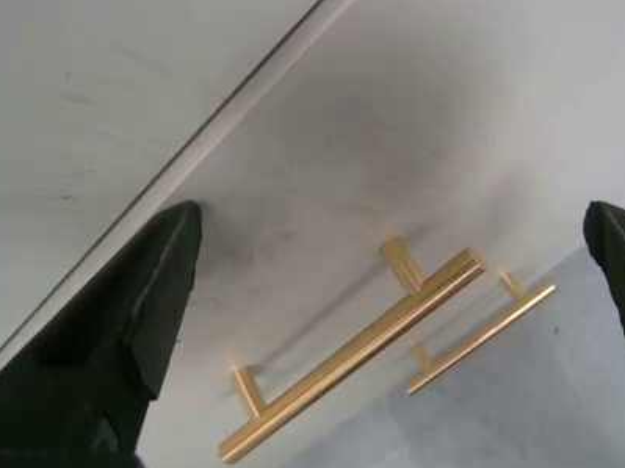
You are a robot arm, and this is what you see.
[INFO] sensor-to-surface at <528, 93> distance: 169 millimetres
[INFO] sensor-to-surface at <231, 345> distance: 216 millimetres
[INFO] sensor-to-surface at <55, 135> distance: 103 millimetres
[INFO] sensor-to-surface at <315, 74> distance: 117 millimetres
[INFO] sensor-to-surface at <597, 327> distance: 546 millimetres
